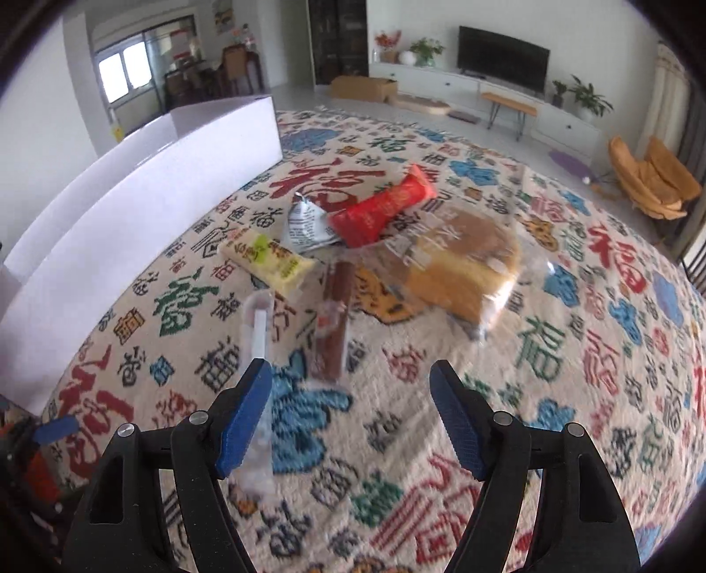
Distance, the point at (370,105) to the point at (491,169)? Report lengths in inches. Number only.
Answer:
95.2
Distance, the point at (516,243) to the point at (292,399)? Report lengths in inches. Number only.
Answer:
7.4
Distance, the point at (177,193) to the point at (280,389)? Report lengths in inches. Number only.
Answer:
9.2
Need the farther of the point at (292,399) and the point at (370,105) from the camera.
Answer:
point at (370,105)
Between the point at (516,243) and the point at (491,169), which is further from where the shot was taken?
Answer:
point at (491,169)
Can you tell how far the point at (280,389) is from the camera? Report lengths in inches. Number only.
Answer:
6.5
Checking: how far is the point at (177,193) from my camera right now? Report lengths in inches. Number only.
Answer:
9.4
